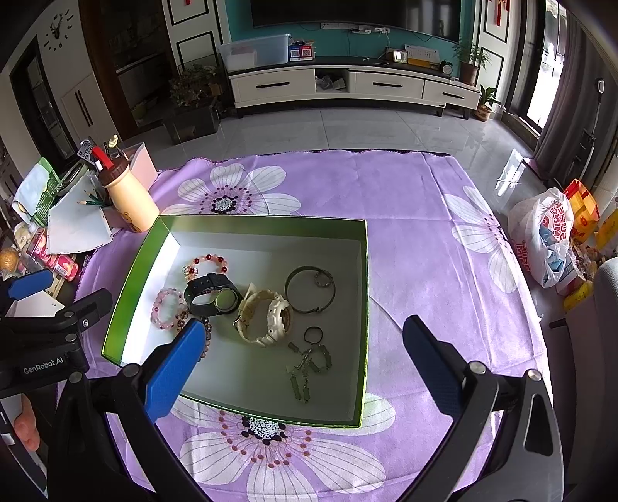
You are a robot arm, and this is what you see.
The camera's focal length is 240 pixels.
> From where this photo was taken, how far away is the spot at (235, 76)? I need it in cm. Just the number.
127.6
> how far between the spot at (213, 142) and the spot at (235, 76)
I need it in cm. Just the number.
51.4
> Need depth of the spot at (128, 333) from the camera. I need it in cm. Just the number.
22.3
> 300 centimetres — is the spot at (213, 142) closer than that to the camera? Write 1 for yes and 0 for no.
1
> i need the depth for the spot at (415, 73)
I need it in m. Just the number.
1.256
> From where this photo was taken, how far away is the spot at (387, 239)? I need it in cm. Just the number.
32.8
